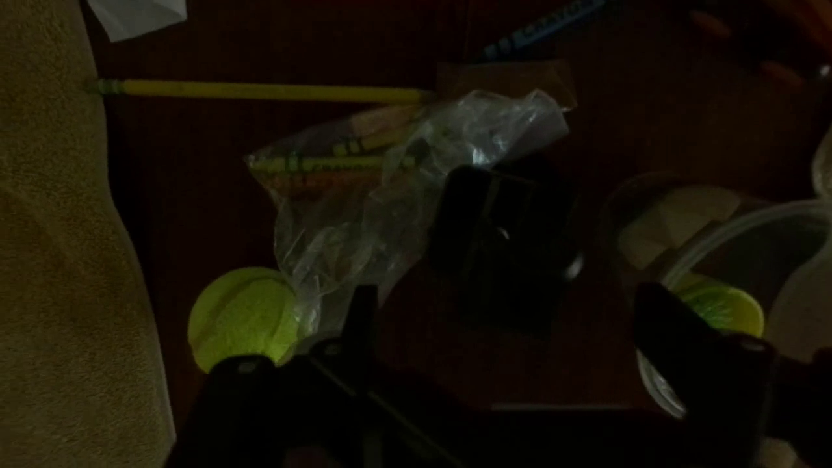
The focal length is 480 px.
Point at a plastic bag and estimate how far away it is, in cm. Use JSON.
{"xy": [351, 176], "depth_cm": 24.1}
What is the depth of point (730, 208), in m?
0.194
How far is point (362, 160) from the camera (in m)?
0.238
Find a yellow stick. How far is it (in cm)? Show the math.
Location: (111, 86)
Edge pixels: (97, 86), (435, 97)
Size in pixels = √((435 − 97)² + (97 − 86)²) = 338 px
Actual size ≈ 16.5 cm
Depth = focal length × actual size ÷ size in pixels = 480 × 16.5 ÷ 338 = 23.4 cm
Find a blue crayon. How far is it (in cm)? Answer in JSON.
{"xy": [541, 25], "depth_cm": 22.2}
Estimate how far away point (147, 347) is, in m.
0.298
